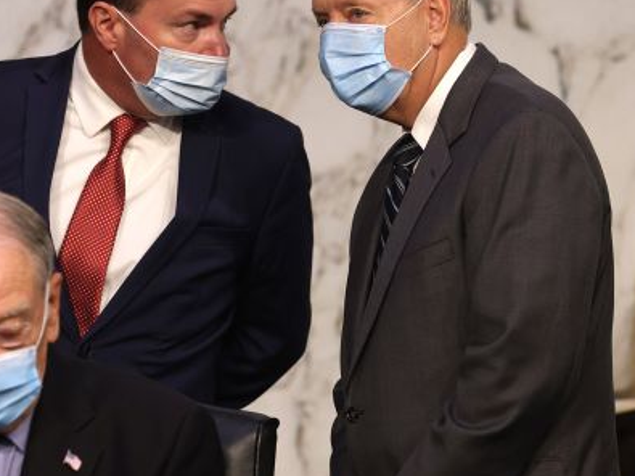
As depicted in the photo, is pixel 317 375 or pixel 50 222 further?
pixel 317 375

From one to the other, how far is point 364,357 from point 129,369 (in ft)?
2.86

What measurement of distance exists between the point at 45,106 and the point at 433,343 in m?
1.48

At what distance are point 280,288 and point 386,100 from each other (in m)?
1.19

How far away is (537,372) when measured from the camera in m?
6.14

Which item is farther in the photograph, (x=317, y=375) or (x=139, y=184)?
(x=317, y=375)

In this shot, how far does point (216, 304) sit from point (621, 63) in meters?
2.68

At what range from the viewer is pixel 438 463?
617 centimetres

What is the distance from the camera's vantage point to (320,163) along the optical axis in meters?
10.1

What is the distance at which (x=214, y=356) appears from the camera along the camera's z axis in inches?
300

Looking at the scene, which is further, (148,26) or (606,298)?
(148,26)

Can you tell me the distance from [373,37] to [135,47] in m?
1.01

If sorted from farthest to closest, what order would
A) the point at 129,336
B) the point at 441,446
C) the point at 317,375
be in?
the point at 317,375, the point at 129,336, the point at 441,446

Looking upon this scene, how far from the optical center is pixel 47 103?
7.64 metres

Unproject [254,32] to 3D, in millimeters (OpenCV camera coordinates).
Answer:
(-154, -502, 10064)

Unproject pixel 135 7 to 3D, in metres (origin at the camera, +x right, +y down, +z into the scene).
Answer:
(-0.34, -0.43, 7.58)

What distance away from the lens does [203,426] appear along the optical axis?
6.18m

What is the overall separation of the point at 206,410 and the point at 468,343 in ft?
1.37

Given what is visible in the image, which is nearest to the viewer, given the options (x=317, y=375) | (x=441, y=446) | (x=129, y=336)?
(x=441, y=446)

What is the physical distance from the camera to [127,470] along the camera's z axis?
20.2 feet

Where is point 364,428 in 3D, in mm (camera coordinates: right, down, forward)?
(74, 304, 6550)

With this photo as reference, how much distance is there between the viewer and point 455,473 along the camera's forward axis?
615cm

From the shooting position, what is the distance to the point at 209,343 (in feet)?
24.7
